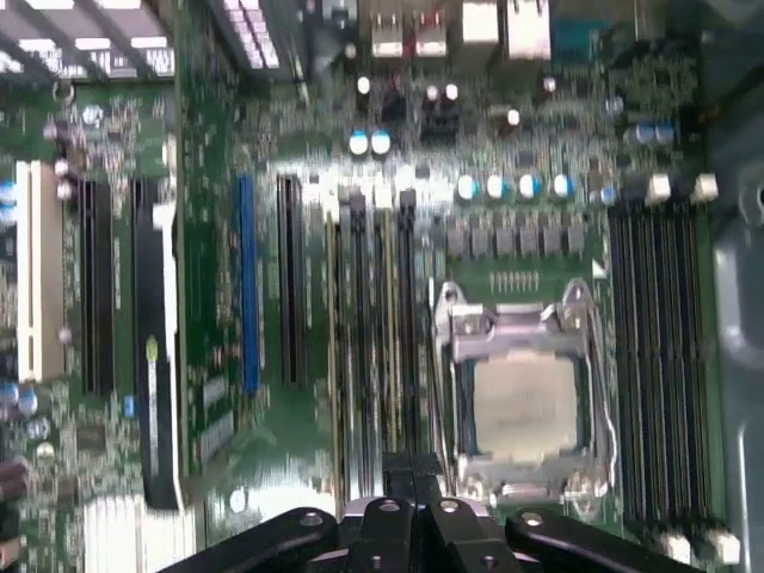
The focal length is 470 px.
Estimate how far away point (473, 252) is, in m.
0.202
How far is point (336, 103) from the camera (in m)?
0.207
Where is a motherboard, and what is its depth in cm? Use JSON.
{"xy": [431, 245], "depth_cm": 20.6}
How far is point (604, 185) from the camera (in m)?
0.209
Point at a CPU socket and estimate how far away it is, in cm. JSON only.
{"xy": [527, 432], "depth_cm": 19.8}
